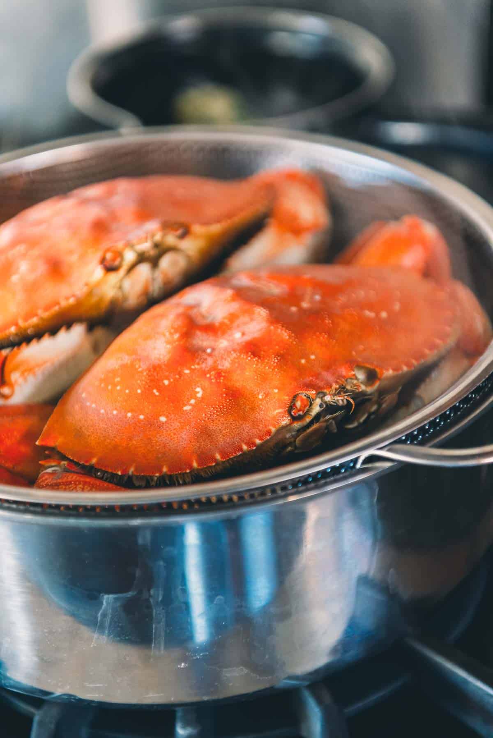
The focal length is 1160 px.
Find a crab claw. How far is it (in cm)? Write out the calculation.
Location: (401, 248)
Opposite edges: (349, 244), (448, 254)
Size in pixels = √((448 - 349)² + (254 - 244)²) = 100 px
Physical size ≈ 4.9 cm
Distance = focal length · physical size / size in pixels = 1160 · 4.9 / 100 = 56.8 cm
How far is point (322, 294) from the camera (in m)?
0.50
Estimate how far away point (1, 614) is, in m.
0.45
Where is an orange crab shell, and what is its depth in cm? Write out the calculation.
Location: (243, 362)
Opposite edges: (38, 442), (443, 288)
Size in pixels = √((443 - 38)² + (442 - 288)²) = 433 px
Physical size ≈ 18.1 cm
Distance = focal length · physical size / size in pixels = 1160 · 18.1 / 433 = 48.5 cm
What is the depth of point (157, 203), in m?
0.55
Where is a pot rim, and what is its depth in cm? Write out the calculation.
Location: (239, 16)
Opposite edges: (69, 69), (390, 56)
Size in pixels = √((390 - 69)² + (69 - 56)²) = 321 px
Physical size ≈ 21.8 cm
Distance = focal length · physical size / size in pixels = 1160 · 21.8 / 321 = 78.8 cm
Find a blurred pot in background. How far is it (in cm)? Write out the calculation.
Location: (232, 70)
Opposite edges: (70, 76), (392, 63)
Size in pixels = √((392 - 70)² + (76 - 63)²) = 322 px
Physical size ≈ 22.5 cm
Distance = focal length · physical size / size in pixels = 1160 · 22.5 / 322 = 81.1 cm
